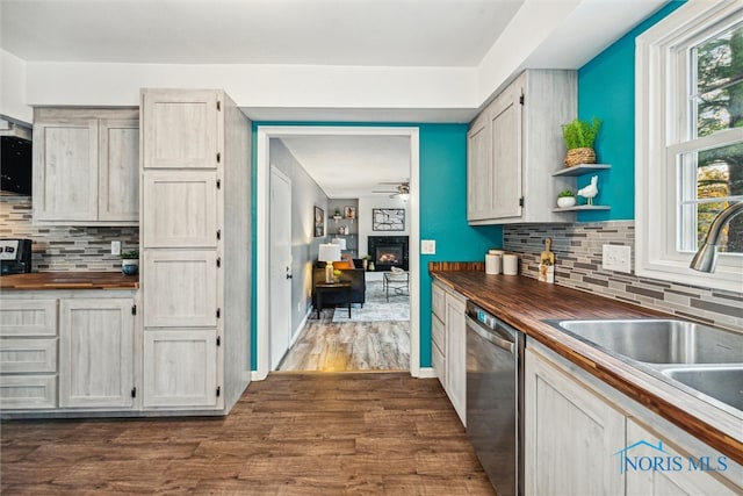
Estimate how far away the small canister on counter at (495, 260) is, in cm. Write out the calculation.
Edges: (494, 249), (494, 274)
True size ≈ 20.5 cm
Apparent size = 274 − 249 = 25 px
Focal length ≈ 340 px
Depth = focal length × true size ÷ apparent size = 340 × 20.5 ÷ 25 = 278.8 cm
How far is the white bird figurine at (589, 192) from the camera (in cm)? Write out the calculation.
Edges: (597, 176), (578, 196)
True size ≈ 15.0 cm
Apparent size = √((597 − 578)² + (196 − 176)²) = 28 px
Depth = focal length × true size ÷ apparent size = 340 × 15.0 ÷ 28 = 182.1 cm
